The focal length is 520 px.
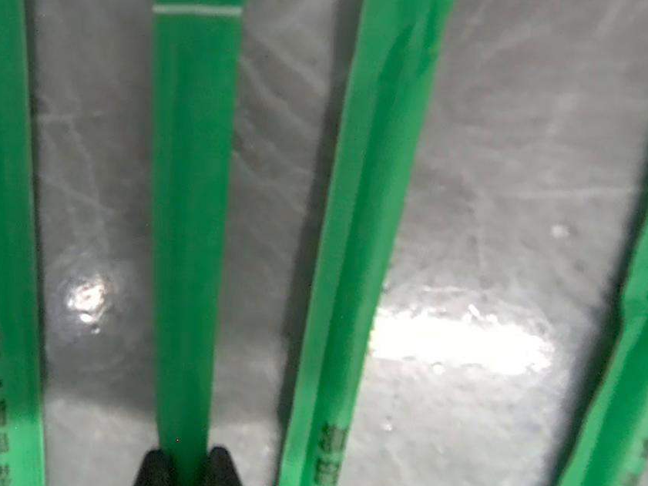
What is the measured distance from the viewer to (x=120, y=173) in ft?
0.266

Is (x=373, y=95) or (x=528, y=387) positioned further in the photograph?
(x=528, y=387)

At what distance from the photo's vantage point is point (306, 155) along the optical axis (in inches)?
3.33

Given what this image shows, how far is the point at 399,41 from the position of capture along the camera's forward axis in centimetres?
7.8

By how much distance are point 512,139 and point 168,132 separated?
0.054 m

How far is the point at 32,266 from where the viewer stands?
84 millimetres

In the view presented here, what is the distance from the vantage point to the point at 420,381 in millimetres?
105

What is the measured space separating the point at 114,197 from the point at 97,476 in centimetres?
5.8

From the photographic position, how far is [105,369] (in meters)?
0.096

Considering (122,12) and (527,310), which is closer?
(122,12)

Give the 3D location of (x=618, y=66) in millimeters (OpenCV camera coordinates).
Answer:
(41, -25, 86)

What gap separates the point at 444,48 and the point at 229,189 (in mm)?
38

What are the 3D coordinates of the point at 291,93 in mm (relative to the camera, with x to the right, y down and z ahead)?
(-5, -22, 80)

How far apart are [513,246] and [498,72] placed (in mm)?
28

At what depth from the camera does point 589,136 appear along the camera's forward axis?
0.296 ft

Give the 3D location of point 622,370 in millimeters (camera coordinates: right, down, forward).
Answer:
(49, 19, 108)

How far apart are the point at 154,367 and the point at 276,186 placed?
4.1cm

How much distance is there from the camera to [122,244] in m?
0.086

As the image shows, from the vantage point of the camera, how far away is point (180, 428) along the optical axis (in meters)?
0.093

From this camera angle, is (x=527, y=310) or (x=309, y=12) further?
(x=527, y=310)
